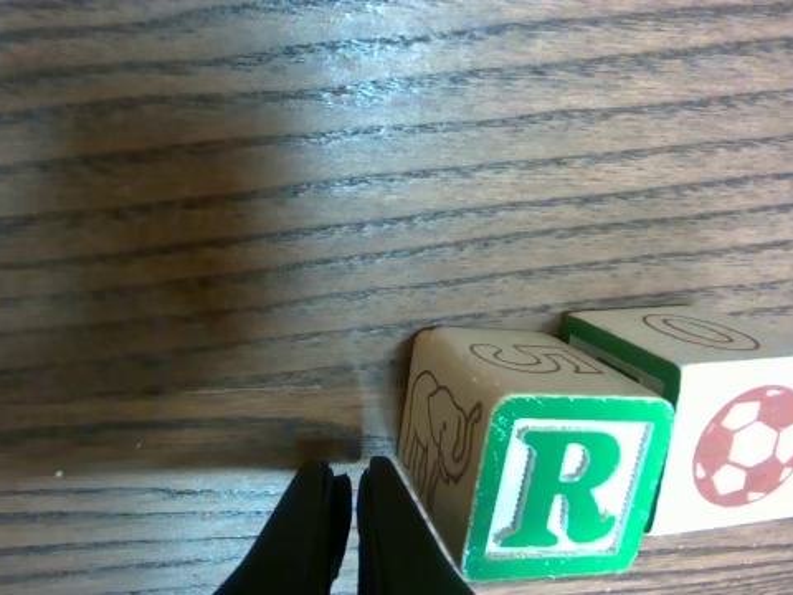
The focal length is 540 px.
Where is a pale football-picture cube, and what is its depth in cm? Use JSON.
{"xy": [754, 382], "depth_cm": 7.9}
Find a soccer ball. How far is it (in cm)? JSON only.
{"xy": [750, 448], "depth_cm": 8.2}
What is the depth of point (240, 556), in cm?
10.6
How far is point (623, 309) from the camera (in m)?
0.105
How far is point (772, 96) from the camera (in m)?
0.101
